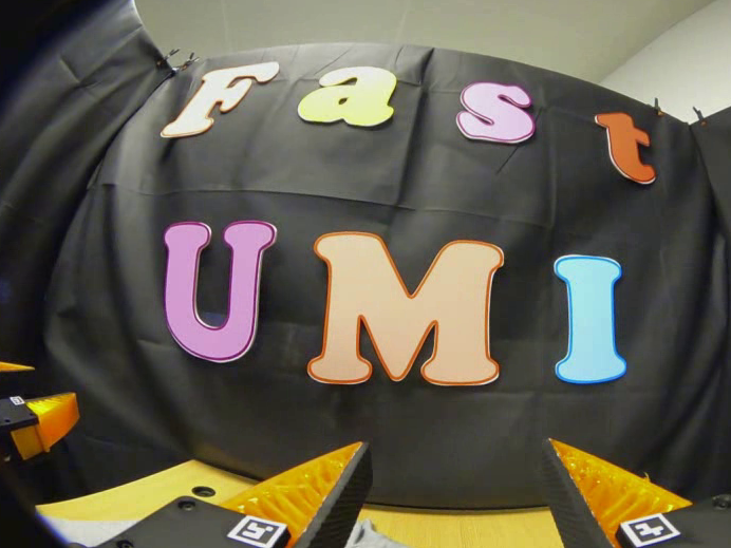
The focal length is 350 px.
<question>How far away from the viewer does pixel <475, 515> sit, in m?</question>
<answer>0.496</answer>
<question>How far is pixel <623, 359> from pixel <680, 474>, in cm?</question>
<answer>42.2</answer>
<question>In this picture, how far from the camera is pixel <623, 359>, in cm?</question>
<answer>53.0</answer>
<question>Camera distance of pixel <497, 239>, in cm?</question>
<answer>64.9</answer>
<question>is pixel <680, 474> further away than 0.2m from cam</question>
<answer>yes</answer>
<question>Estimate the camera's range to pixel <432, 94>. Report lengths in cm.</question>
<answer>77.9</answer>
